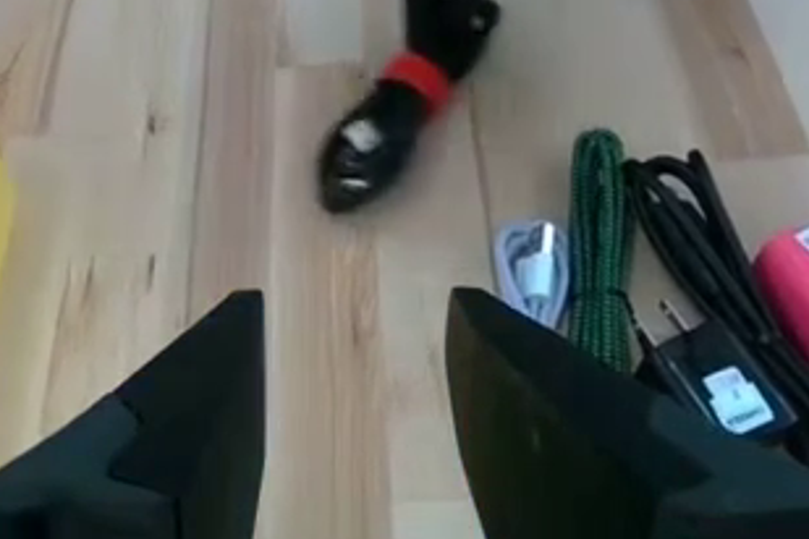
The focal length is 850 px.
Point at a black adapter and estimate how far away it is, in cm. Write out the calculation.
Location: (702, 367)
Opposite edges: (636, 327), (797, 421)
Apparent size = sqrt((797 - 636)^2 + (421 - 327)^2) = 186 px
Physical size: about 6.3 cm
Distance from the camera = focal length * physical size / apparent size = 850 * 6.3 / 186 = 28.8 cm
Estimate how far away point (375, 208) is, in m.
0.359
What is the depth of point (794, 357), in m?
0.278
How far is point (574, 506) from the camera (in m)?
0.069
